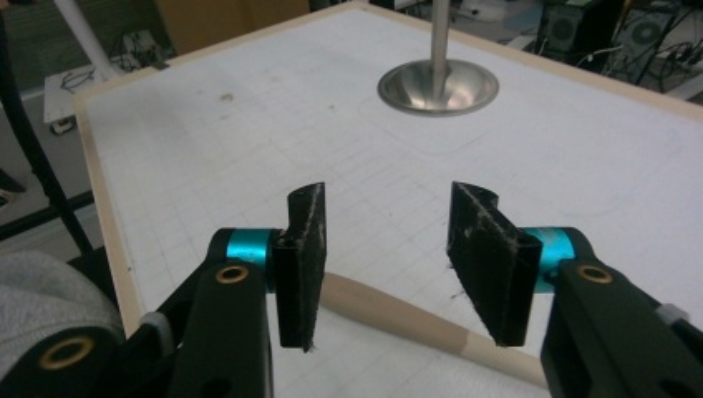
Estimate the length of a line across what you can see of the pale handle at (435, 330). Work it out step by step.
Physical size ≈ 1.8 cm
Edge pixels: (430, 346), (440, 318)
Size in the image = √((440 − 430)² + (346 − 318)²) = 30 px
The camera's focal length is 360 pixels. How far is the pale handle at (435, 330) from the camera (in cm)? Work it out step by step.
Depth = focal length × physical size / size in the image = 360 × 1.8 / 30 = 21.6 cm
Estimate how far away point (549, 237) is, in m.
0.08
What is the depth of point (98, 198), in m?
0.36
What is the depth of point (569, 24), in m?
1.43
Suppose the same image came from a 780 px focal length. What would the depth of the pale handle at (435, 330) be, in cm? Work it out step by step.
Depth = focal length × physical size / size in the image = 780 × 1.8 / 30 = 46.8 cm
